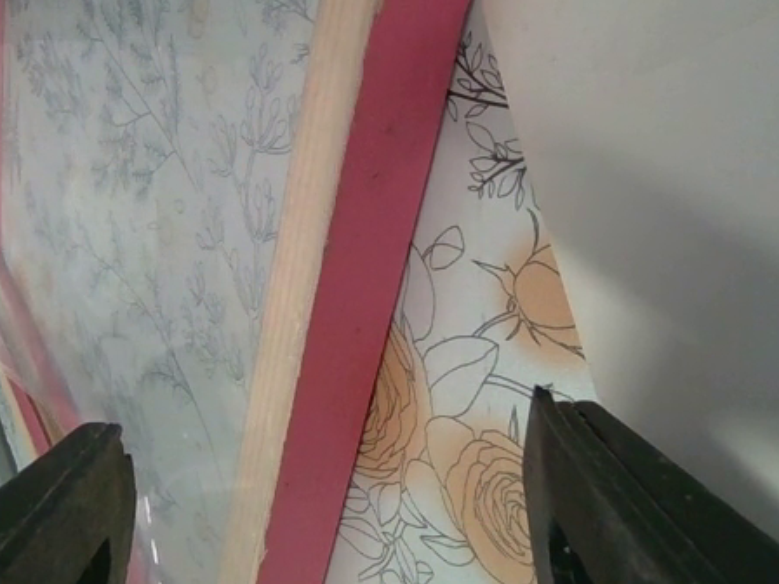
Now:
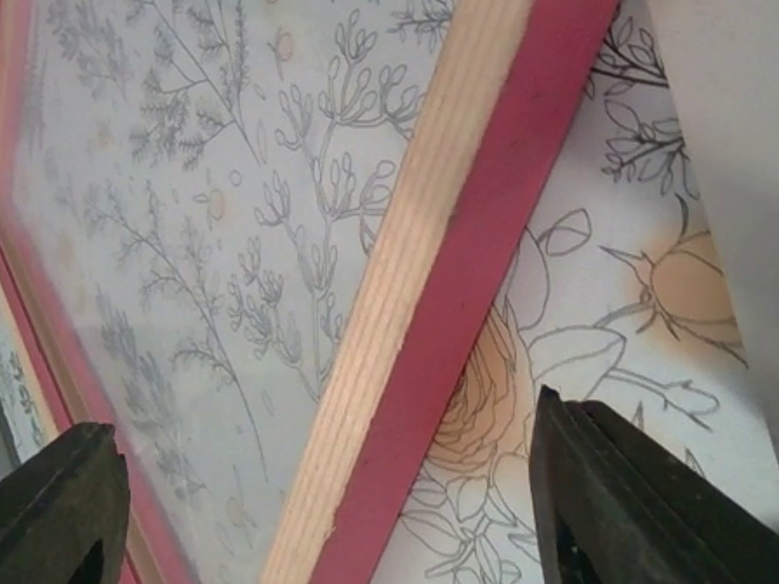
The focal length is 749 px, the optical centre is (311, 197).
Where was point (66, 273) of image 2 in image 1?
[49, 302]
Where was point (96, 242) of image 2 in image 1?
[71, 271]
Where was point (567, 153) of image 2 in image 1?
[438, 174]
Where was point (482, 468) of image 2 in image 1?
[395, 474]
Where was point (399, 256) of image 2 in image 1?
[292, 279]
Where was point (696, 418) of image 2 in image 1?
hidden
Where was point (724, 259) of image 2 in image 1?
[566, 269]
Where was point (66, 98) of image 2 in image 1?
[38, 133]
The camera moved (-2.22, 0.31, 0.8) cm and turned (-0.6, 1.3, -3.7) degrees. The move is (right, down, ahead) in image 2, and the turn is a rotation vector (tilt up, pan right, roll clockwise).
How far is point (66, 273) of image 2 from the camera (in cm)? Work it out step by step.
In image 1: (49, 302)
Lens distortion: small
Corrected for the turn = (49, 302) rotated by (0.6, -1.3, 3.7) degrees = (24, 277)
Parallax in x = 24 − 66 = -42 px
Pixels from centre = 24 − 311 = -287 px
Depth = (focal length × move right − pixels from centre × move ahead) / parallax = (749 × (-2.22) − (-287) × 0.8) / (-42) = (-1662.78 − (-229.6)) / (-42) = -1433.18 / (-42) = 34.1 cm
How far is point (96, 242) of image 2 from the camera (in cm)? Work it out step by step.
In image 1: (71, 271)
Lens distortion: small
Corrected for the turn = (71, 271) rotated by (0.6, -1.3, 3.7) degrees = (48, 247)
Parallax in x = 48 − 96 = -48 px
Pixels from centre = 48 − 311 = -263 px
Depth = (focal length × move right − pixels from centre × move ahead) / parallax = (749 × (-2.22) − (-263) × 0.8) / (-48) = (-1662.78 − (-210.4)) / (-48) = -1452.38 / (-48) = 30.3 cm
